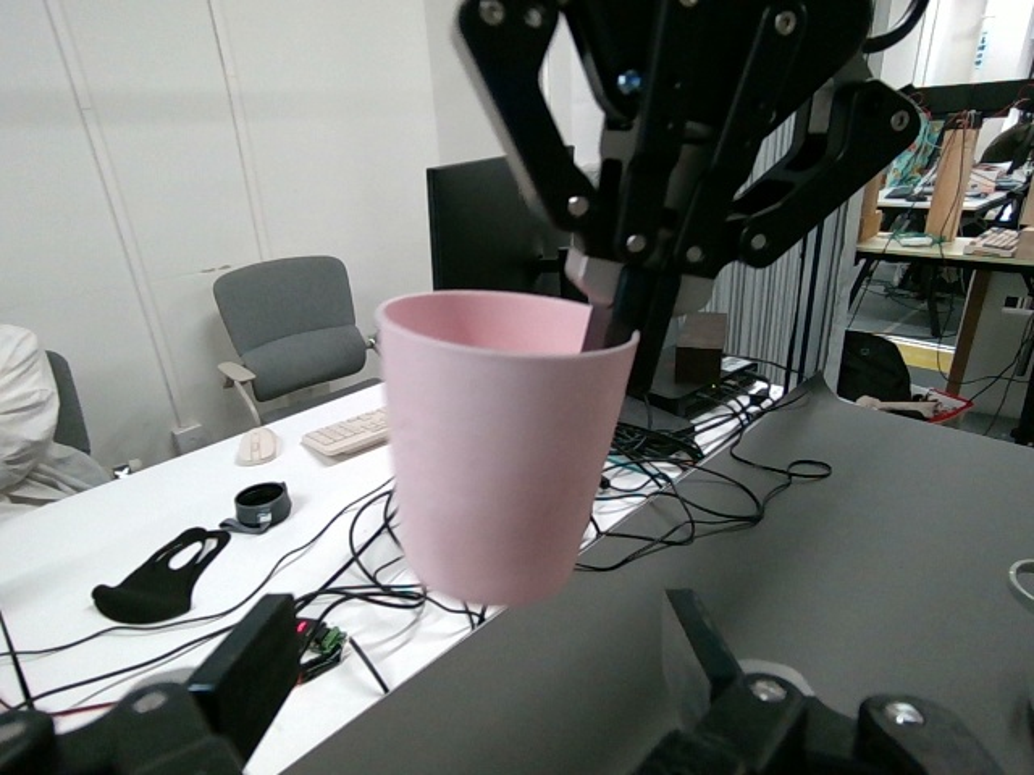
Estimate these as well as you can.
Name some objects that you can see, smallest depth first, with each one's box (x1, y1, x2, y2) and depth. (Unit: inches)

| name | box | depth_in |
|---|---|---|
| black face mask | [92, 528, 231, 623] | 29.7 |
| black monitor | [427, 157, 583, 300] | 30.8 |
| white computer mouse | [236, 426, 278, 465] | 42.9 |
| white keyboard | [302, 408, 388, 457] | 43.7 |
| brown box | [675, 313, 727, 384] | 45.0 |
| gray office chair | [213, 255, 378, 425] | 82.3 |

